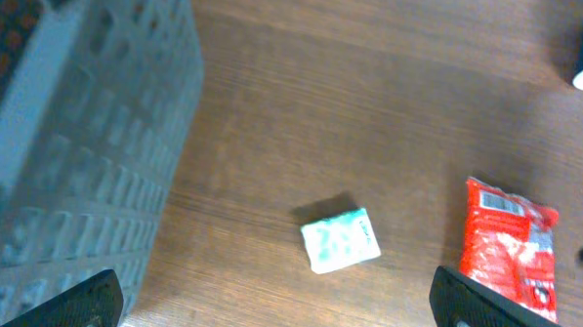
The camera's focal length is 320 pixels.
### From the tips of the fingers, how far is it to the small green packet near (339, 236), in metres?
0.260 m.

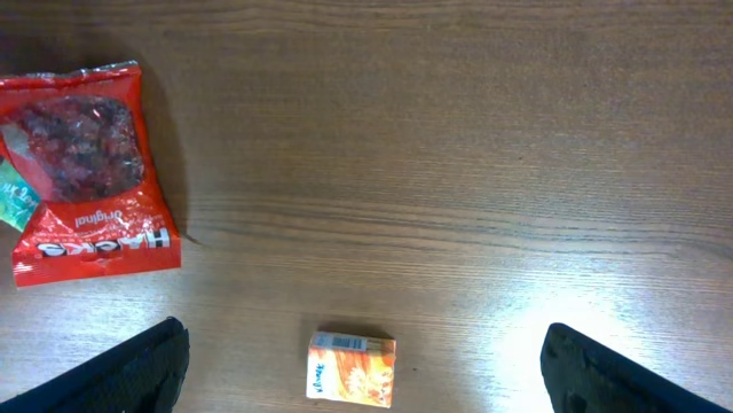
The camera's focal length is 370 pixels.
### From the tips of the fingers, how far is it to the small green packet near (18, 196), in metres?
0.347 m.

